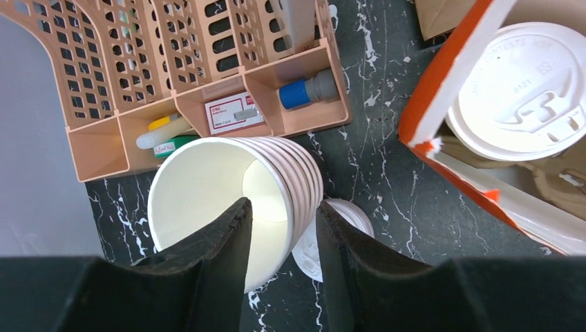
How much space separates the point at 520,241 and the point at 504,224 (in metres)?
0.022

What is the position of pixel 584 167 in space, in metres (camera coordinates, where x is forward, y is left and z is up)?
(0.276, -0.277, 0.001)

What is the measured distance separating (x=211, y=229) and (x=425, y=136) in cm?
7.3

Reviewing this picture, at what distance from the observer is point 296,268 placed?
0.378 metres

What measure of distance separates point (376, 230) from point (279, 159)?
210mm

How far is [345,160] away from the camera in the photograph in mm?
346

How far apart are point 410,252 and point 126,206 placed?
40.5cm

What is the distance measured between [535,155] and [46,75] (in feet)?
2.150

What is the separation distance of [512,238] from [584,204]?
7.1cm

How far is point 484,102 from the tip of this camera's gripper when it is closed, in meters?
0.151

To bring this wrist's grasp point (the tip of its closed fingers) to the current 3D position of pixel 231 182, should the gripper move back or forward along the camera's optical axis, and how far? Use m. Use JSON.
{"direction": "forward", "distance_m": 0.072}

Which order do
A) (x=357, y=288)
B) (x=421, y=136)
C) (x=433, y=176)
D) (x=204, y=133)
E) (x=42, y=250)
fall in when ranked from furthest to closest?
(x=42, y=250)
(x=204, y=133)
(x=433, y=176)
(x=421, y=136)
(x=357, y=288)

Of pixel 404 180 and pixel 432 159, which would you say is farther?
pixel 404 180

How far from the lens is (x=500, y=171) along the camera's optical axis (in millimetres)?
294

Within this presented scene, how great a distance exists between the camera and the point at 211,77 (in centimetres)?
38.1

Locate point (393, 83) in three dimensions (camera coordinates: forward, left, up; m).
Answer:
(0.322, -0.115, 0.093)

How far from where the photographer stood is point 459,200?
313 mm

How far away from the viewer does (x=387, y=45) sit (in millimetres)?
320

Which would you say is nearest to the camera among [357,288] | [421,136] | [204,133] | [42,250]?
[357,288]

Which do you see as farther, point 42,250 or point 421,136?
point 42,250

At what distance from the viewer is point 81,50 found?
404 millimetres

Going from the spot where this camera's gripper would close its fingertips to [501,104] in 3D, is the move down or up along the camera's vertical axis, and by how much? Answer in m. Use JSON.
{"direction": "up", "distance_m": 0.059}

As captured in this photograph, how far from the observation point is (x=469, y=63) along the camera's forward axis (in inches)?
3.09

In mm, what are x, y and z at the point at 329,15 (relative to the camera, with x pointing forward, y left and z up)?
(334, -48, 172)

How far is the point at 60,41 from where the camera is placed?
0.376m

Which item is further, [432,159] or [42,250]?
[42,250]

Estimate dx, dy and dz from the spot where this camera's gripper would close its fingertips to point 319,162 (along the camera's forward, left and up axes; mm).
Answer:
(206, -40, 25)
